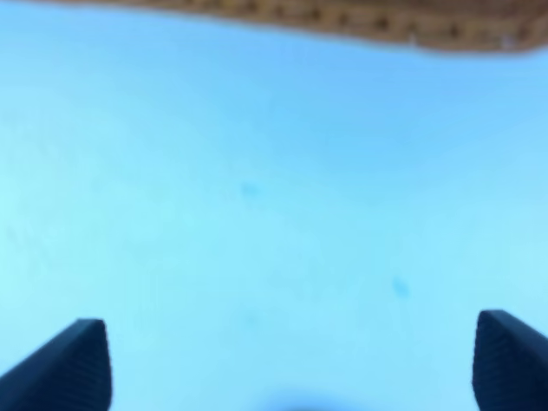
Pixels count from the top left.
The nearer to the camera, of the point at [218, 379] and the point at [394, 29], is the point at [394, 29].
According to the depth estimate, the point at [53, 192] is 13 in from the camera.
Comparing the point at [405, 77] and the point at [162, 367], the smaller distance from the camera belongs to the point at [405, 77].
